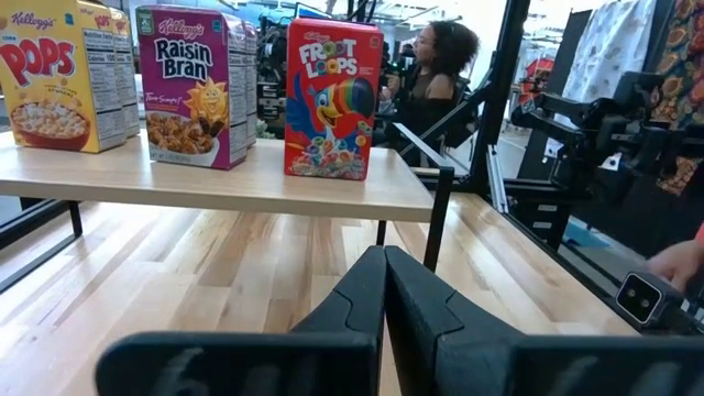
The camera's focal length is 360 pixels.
Q: What's the distance to the red box near (329, 99) from the camera position?
(A) 198mm (B) 420mm (C) 611mm (D) 288mm
A: (D)
Q: how long is the thing, the red box near (329, 99)
(A) 123mm (B) 63mm (C) 32mm (D) 17mm
A: (A)
Q: narrower than 30mm, the red box near (329, 99)?
(A) Yes (B) No
A: (B)
Q: Distance, the yellow box near (55, 76) to the magenta box near (194, 89)?
(A) 125mm (B) 69mm
A: (A)
